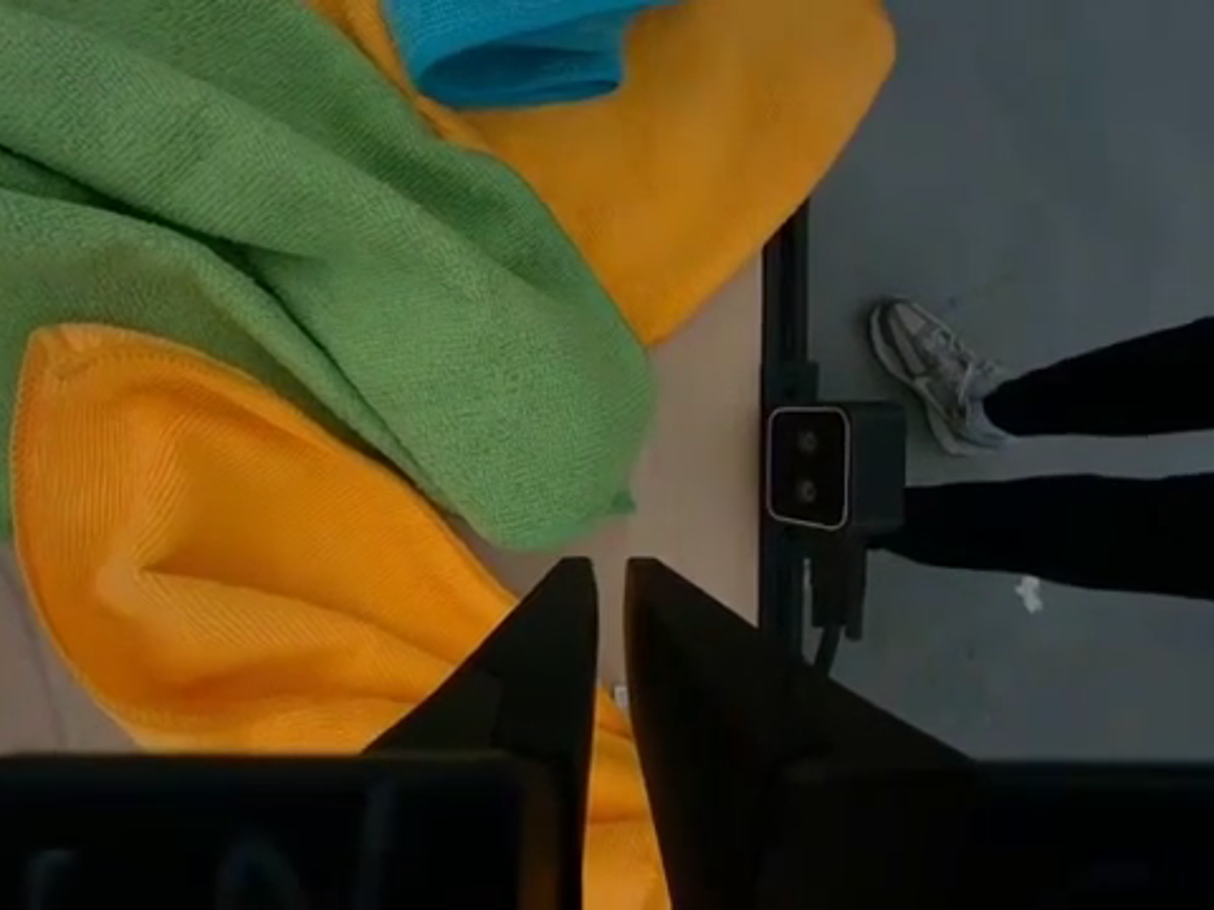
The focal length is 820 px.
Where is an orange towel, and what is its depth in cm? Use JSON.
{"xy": [264, 595], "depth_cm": 25.5}
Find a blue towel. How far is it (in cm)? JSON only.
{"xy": [494, 51], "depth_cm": 26.0}
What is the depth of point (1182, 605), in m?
1.546
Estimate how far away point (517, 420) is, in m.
0.240
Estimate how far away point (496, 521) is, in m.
0.245
